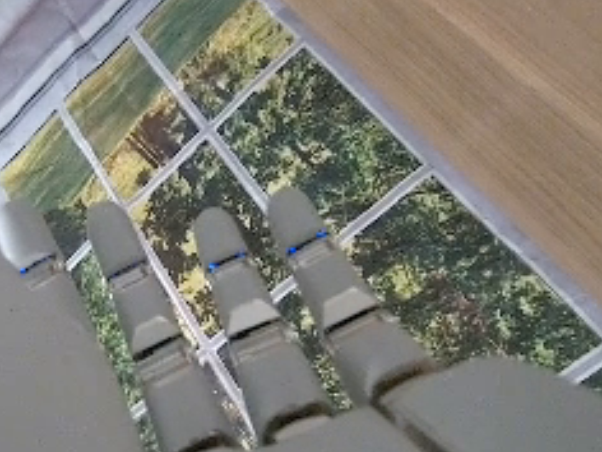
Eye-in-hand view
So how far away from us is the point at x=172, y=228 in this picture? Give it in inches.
24.8 in

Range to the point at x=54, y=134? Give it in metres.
0.725 m

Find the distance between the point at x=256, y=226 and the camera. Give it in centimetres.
60.4 cm

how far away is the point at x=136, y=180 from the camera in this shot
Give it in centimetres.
66.5 cm

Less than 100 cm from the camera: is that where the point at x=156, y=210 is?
yep

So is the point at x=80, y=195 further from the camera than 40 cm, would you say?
yep

